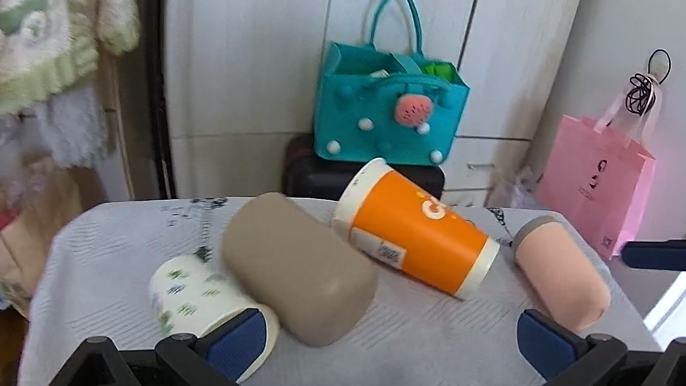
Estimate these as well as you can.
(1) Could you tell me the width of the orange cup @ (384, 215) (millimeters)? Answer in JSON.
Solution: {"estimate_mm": 67}
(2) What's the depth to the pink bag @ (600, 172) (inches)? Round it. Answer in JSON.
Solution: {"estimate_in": 33}
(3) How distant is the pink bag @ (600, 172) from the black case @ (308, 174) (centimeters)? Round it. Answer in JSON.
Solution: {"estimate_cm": 67}
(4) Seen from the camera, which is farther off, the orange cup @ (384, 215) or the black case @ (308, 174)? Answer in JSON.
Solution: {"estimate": "black case"}
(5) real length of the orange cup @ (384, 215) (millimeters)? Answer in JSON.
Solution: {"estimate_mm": 134}
